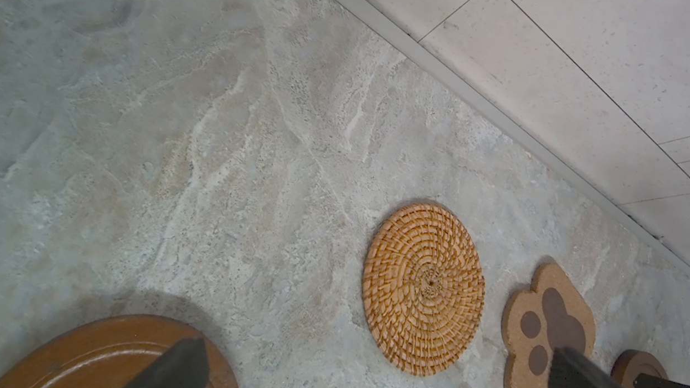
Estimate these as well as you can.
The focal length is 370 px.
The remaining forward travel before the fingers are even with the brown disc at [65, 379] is 4 cm.
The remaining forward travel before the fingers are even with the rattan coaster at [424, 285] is 13 cm.
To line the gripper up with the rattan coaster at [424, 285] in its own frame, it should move 3 cm to the right and 12 cm down.
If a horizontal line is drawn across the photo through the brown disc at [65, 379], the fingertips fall above it.
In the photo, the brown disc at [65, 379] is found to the left of the gripper.
